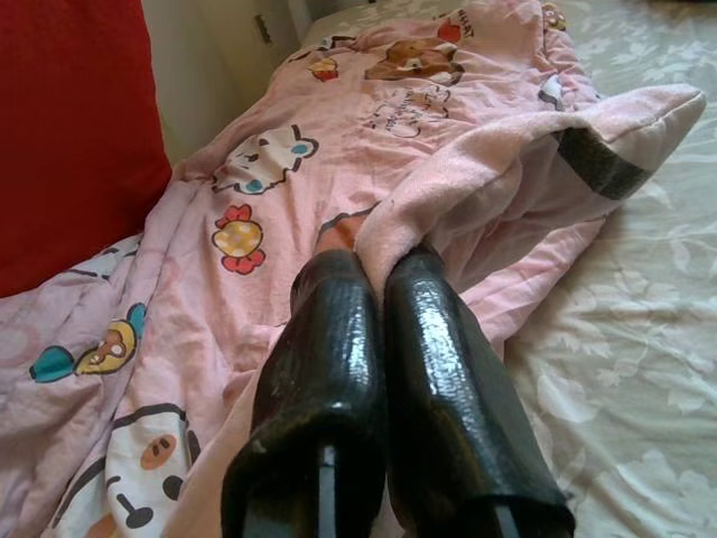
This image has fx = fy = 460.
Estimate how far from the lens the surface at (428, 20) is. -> From the viewpoint of this photo, the surface at (428, 20) is 98.2 cm away.
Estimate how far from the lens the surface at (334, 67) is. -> From the viewpoint of this photo, the surface at (334, 67) is 94.5 cm away.
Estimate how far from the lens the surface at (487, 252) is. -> From the viewpoint of this photo, the surface at (487, 252) is 12.7 cm away.
